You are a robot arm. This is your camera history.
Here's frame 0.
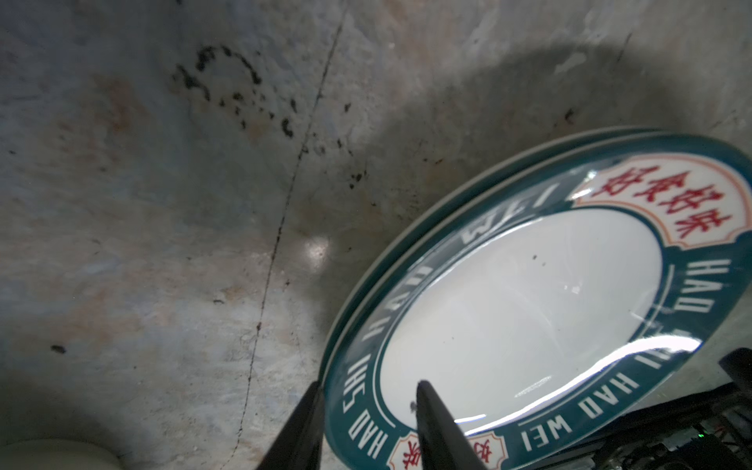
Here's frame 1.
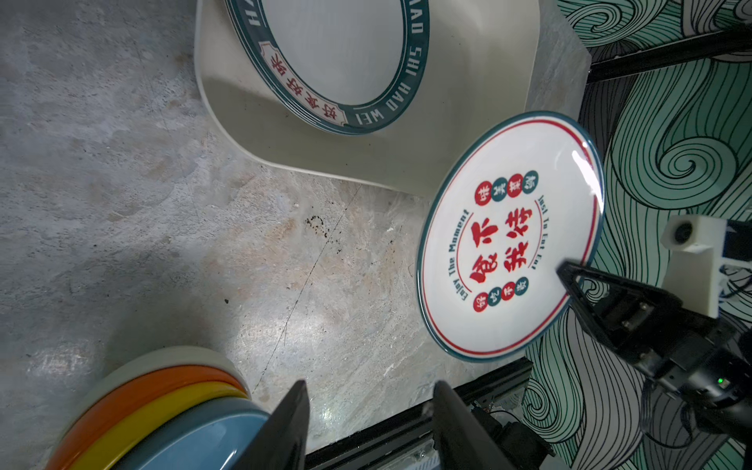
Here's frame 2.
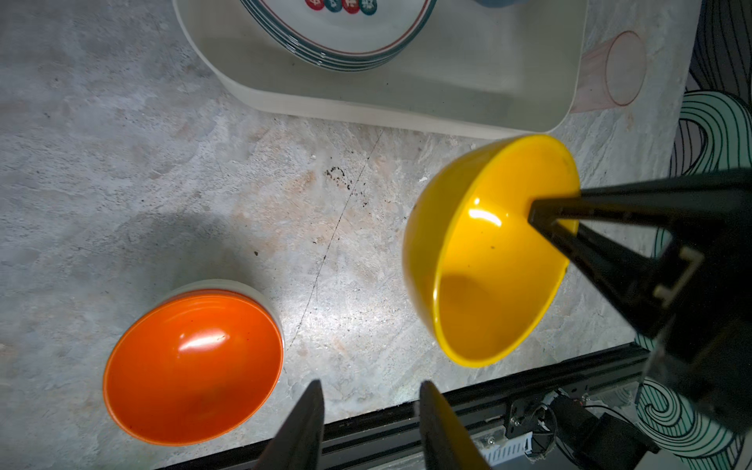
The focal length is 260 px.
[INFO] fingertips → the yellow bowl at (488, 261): 124 mm
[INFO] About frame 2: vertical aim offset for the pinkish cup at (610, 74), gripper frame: Up: 113 mm
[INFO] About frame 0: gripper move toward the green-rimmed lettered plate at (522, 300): Right: 72 mm; up: 10 mm; forward: 36 mm
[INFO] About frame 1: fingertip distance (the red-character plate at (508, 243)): 193 mm
